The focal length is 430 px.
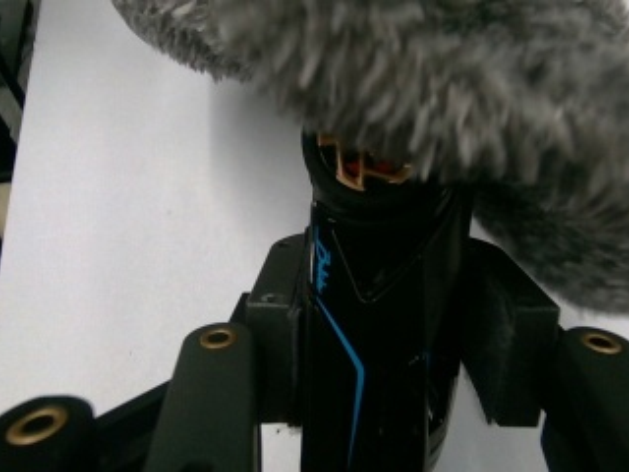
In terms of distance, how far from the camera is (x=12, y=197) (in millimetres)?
189

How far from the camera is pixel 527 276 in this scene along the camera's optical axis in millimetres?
76

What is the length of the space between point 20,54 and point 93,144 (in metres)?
1.219

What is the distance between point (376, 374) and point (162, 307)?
0.384ft

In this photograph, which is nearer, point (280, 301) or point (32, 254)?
point (280, 301)

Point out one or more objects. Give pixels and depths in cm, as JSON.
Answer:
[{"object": "fuzzy cover", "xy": [474, 89], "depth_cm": 5.9}]

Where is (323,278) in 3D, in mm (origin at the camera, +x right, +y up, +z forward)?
(2, -7, 73)

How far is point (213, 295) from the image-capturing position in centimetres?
16.9

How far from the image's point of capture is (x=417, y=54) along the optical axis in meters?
0.059

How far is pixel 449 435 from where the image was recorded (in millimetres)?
146

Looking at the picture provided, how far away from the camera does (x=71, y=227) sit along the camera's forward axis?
0.600 ft

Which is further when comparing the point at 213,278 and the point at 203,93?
the point at 203,93

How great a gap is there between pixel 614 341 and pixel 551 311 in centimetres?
1.1

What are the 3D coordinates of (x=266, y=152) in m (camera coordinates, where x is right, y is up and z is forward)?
(-0.021, 0.038, 0.195)

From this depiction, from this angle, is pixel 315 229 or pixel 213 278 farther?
pixel 213 278

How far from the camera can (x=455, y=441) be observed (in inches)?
5.70

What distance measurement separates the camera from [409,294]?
7.1 cm

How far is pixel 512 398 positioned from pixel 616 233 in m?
0.033
